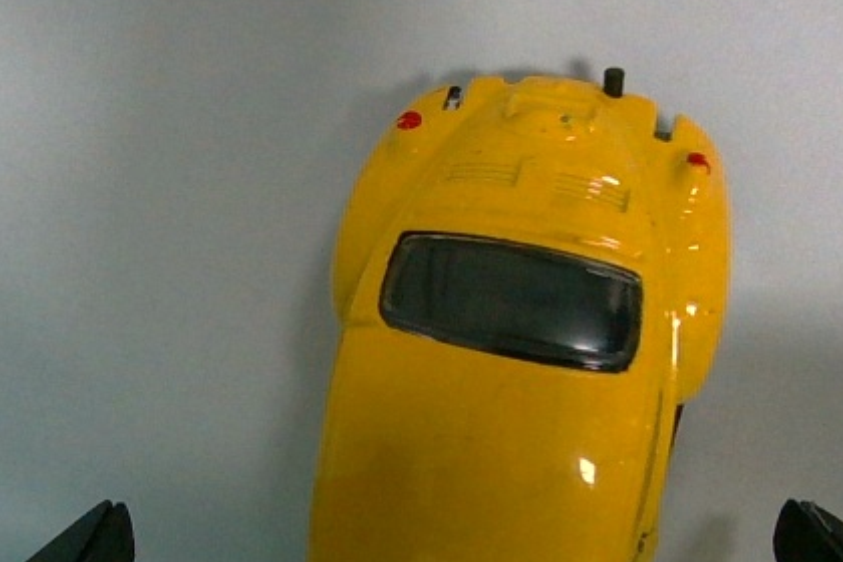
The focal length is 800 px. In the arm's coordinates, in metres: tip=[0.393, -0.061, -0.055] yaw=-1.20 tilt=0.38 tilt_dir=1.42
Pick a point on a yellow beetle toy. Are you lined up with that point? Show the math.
Yellow beetle toy: at (520, 446)
Spot straight below the gripper: (438, 507)
Gap right in the picture ≈ 0.011 m
Gap up in the picture ≈ 0.018 m
Picture right, in the arm's axes = (cos(yaw), sin(yaw)) = (cos(-1.20), sin(-1.20)) = (0.362, -0.932)
Picture up, in the arm's axes = (-sin(yaw), cos(yaw)) = (0.932, 0.362)
Move = gap right · picture right + gap up · picture up = 0.011 · (0.362, -0.932) + 0.018 · (0.932, 0.362) = (0.021, -0.004) m
Target = tip + move = (0.393, -0.061) + (0.021, -0.004) = (0.414, -0.065) m
Length of the move = √(0.021² + (-0.004)²) = 0.021 m
Lined up (within 0.02 m)? 0.021 ≥ 0.02, so no
